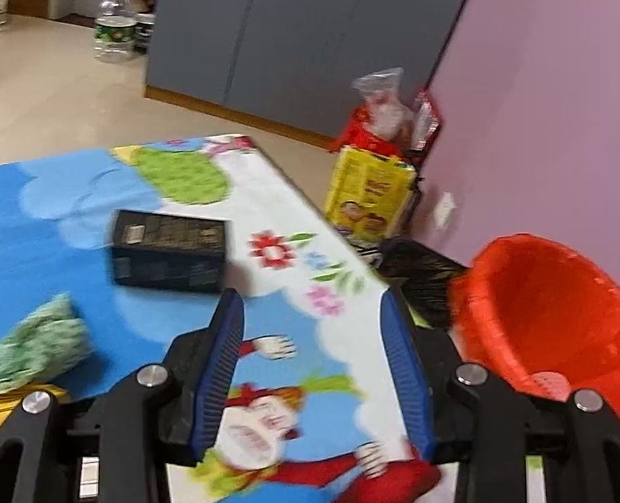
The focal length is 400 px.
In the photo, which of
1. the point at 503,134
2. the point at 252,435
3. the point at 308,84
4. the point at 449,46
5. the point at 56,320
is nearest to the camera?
the point at 56,320

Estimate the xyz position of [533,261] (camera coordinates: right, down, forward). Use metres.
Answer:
(0.264, 0.019, 0.424)

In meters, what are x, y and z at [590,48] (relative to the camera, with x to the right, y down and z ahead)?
(0.560, -0.380, 0.576)

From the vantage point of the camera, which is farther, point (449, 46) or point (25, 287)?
point (449, 46)

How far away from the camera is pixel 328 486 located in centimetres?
20.8

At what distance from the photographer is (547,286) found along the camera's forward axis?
445mm

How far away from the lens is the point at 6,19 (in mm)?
1913

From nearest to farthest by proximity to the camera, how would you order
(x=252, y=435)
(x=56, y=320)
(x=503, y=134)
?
(x=56, y=320) → (x=252, y=435) → (x=503, y=134)

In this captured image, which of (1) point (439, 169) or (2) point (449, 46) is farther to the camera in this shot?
(2) point (449, 46)

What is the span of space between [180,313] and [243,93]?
5.088 feet

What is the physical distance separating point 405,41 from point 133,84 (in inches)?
51.78

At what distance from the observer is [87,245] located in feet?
0.911

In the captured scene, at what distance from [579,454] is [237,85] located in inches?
68.85

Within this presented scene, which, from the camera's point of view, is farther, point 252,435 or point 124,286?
point 124,286

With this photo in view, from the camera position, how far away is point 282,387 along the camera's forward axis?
25.0cm

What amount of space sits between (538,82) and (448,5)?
79.0 centimetres

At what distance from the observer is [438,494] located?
0.217m

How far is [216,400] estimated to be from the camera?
0.090 meters

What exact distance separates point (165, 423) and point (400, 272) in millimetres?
540

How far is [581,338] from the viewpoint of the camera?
42.9 centimetres

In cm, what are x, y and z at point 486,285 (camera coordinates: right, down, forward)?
(15.7, 3.4, 33.5)

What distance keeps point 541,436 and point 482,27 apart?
1.404 m

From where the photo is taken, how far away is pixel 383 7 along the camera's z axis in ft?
4.372
